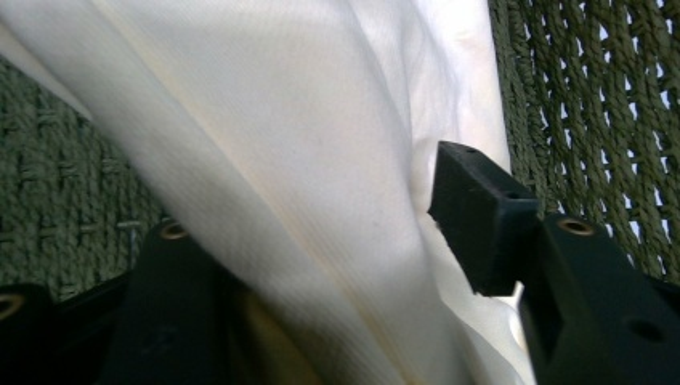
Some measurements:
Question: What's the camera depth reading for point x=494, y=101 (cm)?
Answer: ~17.1 centimetres.

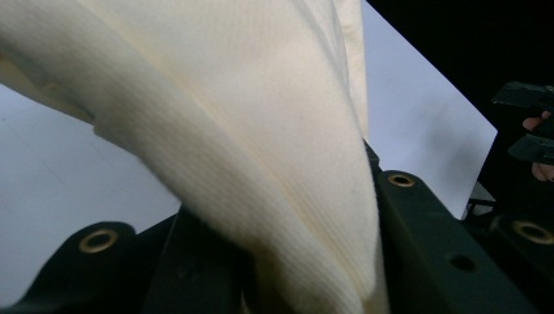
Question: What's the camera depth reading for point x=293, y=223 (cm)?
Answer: ~5.9 centimetres.

